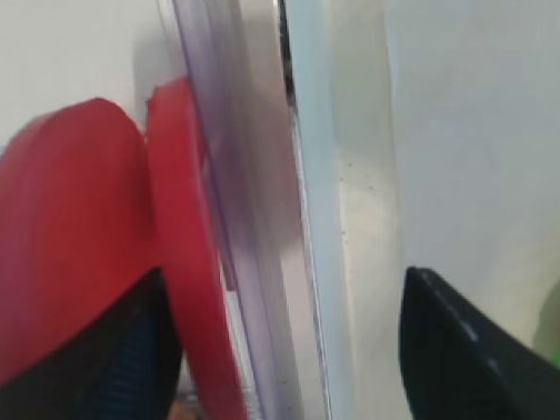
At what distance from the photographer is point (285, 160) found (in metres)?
0.169

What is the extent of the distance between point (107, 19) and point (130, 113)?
28 mm

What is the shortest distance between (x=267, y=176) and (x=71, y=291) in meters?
0.080

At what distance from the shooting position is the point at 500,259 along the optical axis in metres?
0.182

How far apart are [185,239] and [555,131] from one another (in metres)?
0.116

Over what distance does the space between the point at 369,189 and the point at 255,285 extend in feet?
0.184

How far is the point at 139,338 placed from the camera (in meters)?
0.094

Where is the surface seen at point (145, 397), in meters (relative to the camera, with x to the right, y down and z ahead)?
(-0.023, 0.032, 0.098)

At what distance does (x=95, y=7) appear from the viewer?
149 mm

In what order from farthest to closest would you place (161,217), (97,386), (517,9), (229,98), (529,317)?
(529,317)
(229,98)
(517,9)
(161,217)
(97,386)

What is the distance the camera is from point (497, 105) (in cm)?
15.3

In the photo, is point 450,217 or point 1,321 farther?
point 450,217

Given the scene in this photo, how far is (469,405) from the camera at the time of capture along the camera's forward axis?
0.084m

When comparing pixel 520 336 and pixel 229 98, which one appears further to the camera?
pixel 520 336

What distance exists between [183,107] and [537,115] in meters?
0.104

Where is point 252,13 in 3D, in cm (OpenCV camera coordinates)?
(-0.7, -5.4, 14.5)

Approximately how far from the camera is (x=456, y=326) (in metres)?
0.092

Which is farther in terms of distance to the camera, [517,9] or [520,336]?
[520,336]

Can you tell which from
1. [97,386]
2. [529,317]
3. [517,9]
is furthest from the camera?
[529,317]

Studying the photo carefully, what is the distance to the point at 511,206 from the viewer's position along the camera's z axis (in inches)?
6.69

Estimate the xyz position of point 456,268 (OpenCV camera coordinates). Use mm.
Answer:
(59, 20, 186)

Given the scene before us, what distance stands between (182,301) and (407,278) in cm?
4.6

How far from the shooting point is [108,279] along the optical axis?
0.395 ft
